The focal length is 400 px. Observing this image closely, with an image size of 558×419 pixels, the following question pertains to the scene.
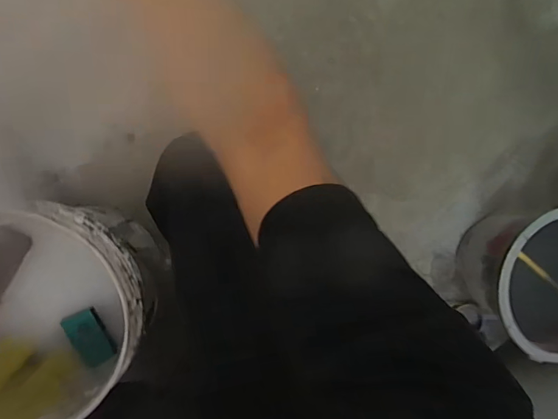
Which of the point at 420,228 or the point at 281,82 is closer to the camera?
the point at 281,82

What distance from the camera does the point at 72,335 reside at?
662mm

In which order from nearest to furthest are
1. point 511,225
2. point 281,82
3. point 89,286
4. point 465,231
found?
point 281,82 < point 89,286 < point 511,225 < point 465,231

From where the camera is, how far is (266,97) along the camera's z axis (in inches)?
11.68

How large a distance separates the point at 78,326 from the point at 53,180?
326 millimetres

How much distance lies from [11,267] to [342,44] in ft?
2.42

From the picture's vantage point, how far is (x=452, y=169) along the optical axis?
802 mm

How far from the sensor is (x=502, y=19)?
0.96 meters

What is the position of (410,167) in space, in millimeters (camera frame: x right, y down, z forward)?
(289, -91, 854)

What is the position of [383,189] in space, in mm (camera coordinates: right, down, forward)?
(243, -47, 907)

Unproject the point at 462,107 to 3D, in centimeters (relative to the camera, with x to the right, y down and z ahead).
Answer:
(48.2, -26.7, 101.1)

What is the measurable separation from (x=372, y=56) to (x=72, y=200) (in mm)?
699

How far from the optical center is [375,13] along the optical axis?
2.747 ft

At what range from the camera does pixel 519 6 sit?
3.045 ft

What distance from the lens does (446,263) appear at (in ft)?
2.95

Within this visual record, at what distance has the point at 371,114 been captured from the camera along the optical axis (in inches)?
33.22

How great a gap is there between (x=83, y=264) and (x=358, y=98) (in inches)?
24.01

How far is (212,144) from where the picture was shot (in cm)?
32.1

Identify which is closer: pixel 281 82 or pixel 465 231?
pixel 281 82

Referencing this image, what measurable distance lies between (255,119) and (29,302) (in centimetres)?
56.1

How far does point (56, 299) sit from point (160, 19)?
497 mm

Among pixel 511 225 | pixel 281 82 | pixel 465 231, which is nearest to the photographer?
pixel 281 82

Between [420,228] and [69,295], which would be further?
[420,228]
